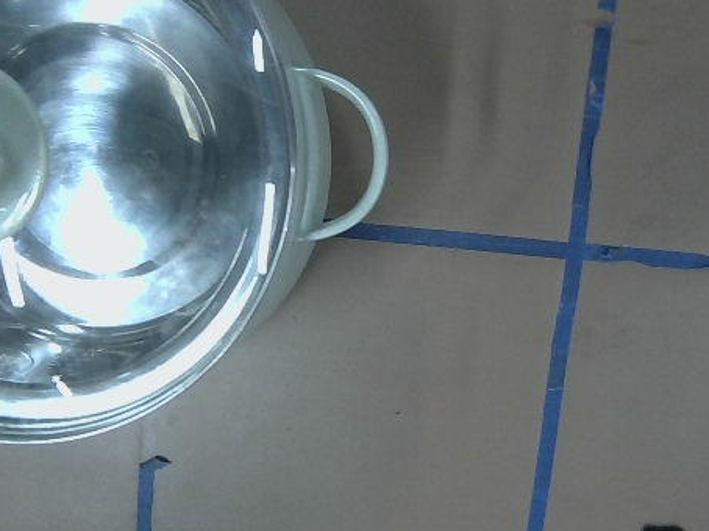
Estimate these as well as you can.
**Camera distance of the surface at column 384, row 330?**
Roughly 433 mm

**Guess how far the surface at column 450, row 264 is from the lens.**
Roughly 426 mm

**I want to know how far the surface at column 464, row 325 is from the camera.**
Roughly 430 mm

